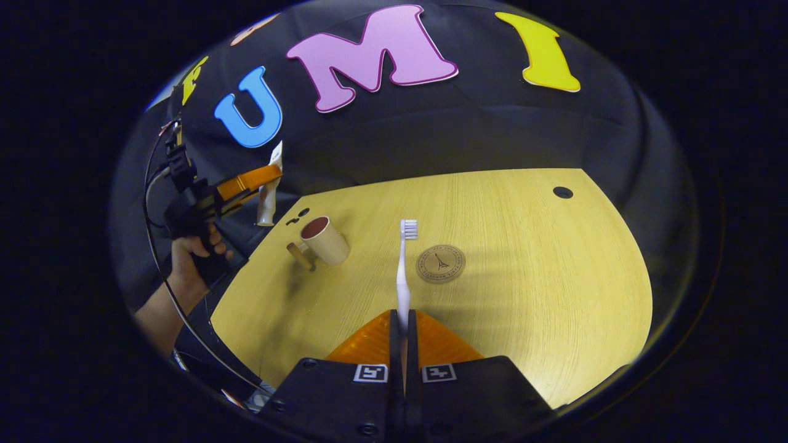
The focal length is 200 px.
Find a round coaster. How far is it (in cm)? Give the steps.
Location: (440, 263)
Edge pixels: (416, 264), (464, 264)
Apparent size = 464 - 416 = 48 px
Real size: about 8.6 cm
Distance from the camera = focal length * real size / apparent size = 200 * 8.6 / 48 = 35.8 cm
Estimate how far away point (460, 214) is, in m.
0.422
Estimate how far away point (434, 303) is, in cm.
28.1
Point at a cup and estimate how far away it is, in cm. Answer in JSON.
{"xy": [325, 242], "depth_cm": 38.0}
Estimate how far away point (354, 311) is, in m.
0.311
